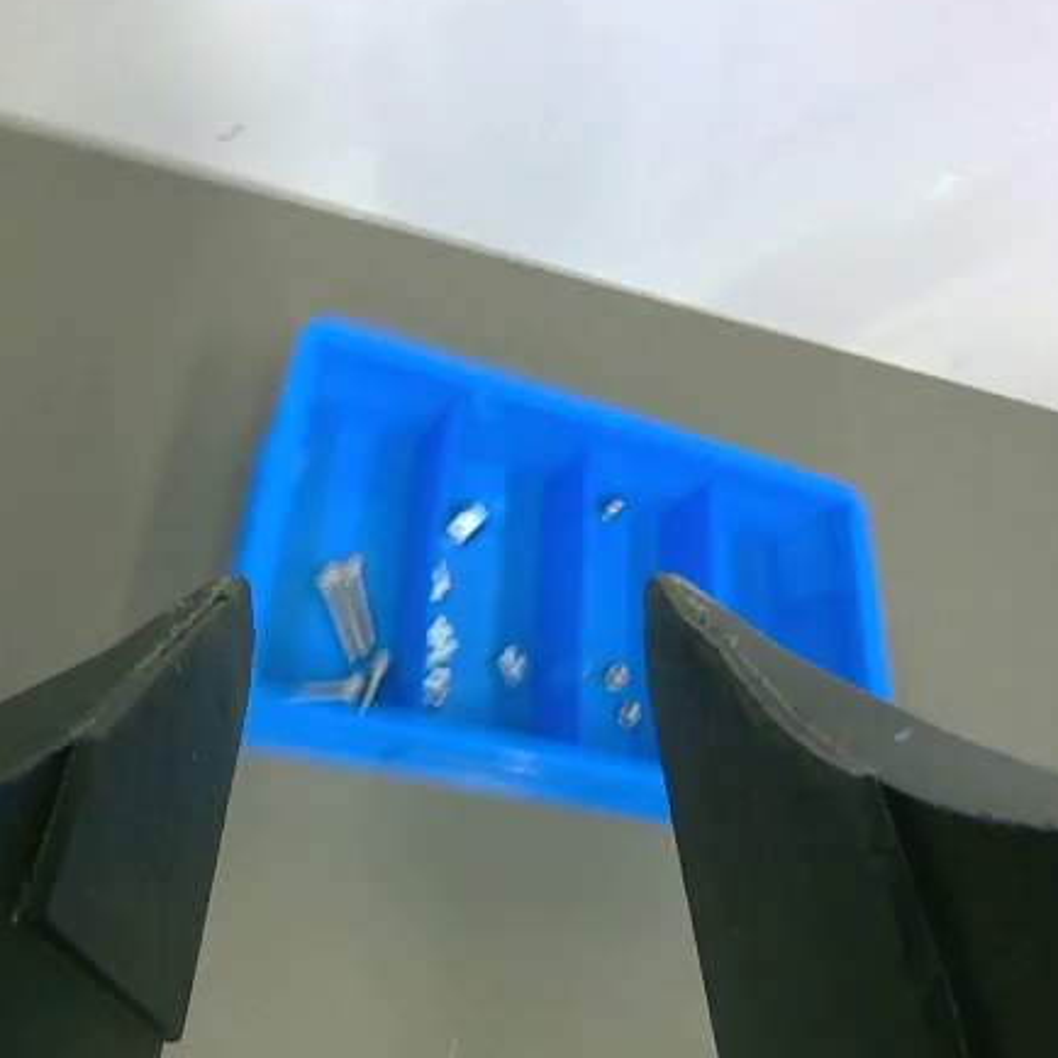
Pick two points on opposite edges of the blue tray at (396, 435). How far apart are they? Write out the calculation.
Real span ≈ 20.4 cm
Edge pixels: (527, 794), (608, 408)
Span in the image = sqrt((608 - 527)^2 + (794 - 408)^2) = 394 px
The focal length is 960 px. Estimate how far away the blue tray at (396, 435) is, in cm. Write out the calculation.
Distance from the camera = focal length * real span / span in the image = 960 * 20.4 / 394 = 49.7 cm
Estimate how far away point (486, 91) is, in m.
0.552
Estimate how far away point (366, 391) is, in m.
0.503
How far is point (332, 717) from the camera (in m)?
0.391
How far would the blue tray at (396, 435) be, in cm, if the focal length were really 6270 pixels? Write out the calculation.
Distance from the camera = focal length * real span / span in the image = 6270 * 20.4 / 394 = 324.6 cm
